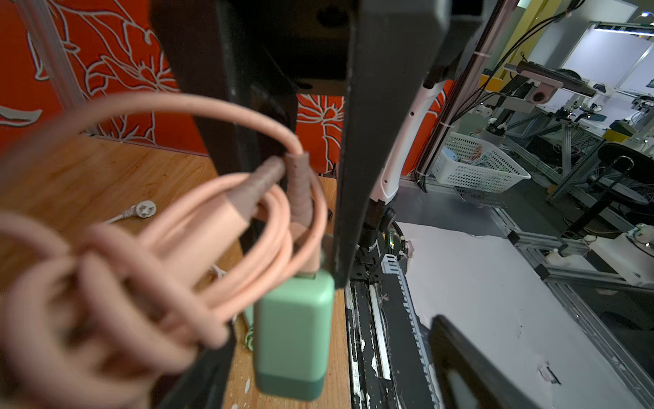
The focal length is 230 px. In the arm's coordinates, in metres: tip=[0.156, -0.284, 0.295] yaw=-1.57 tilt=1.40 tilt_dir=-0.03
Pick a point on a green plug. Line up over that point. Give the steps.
Green plug: pixel (294, 332)
Going straight down, the gripper lands at: (330, 329)
Error right in the image ≈ -0.014 m
Error up in the image ≈ -0.012 m
Image right, in the arm's axes = (cos(yaw), sin(yaw)) = (cos(-1.57), sin(-1.57)) = (0.001, -1.000)
Image up, in the arm's axes = (-sin(yaw), cos(yaw)) = (1.000, 0.001)
Move = error right · image right + error up · image up = -0.014 · (0.001, -1.000) + (-0.012) · (1.000, 0.001) = (-0.012, 0.014) m
Target = tip + move = (0.156, -0.284) + (-0.012, 0.014) = (0.144, -0.270) m
Length of the move = √((-0.012)² + 0.014²) = 0.018 m
Lined up before moving (within 0.02 m)? 0.018 < 0.02, so yes
